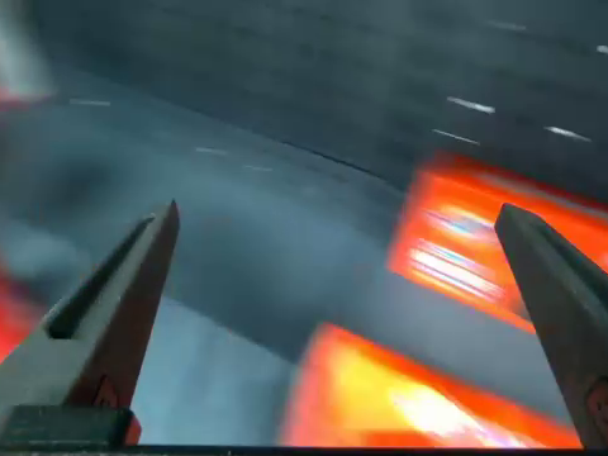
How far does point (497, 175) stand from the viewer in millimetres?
305

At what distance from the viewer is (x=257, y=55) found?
34.8cm

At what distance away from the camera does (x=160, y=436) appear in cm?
24.3

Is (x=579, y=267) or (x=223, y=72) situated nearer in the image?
(x=579, y=267)

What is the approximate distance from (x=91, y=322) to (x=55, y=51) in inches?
19.42

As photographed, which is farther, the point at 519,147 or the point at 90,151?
the point at 90,151

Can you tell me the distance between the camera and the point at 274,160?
0.399 meters

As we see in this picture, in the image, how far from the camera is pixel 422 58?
29.4 centimetres

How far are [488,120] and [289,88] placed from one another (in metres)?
0.161

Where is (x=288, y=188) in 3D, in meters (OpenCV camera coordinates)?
(-0.015, -0.039, 0.405)

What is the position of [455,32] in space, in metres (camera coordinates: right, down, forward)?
(0.102, -0.132, 0.276)

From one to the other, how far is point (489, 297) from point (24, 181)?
17.06 inches

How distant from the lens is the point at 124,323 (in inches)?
3.37

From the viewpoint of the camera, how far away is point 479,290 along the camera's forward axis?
0.326m

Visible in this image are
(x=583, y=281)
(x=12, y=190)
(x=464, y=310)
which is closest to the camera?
(x=583, y=281)

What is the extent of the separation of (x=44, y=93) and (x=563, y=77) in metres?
0.536

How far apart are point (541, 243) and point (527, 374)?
233 mm

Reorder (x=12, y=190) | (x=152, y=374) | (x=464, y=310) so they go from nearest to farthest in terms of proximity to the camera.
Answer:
(x=152, y=374) < (x=464, y=310) < (x=12, y=190)

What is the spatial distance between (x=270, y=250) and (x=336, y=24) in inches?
7.26

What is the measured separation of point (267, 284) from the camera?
12.89 inches

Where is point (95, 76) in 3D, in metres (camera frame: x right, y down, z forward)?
(-0.223, -0.162, 0.446)

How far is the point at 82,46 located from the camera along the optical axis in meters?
0.431

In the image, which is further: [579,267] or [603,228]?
[603,228]
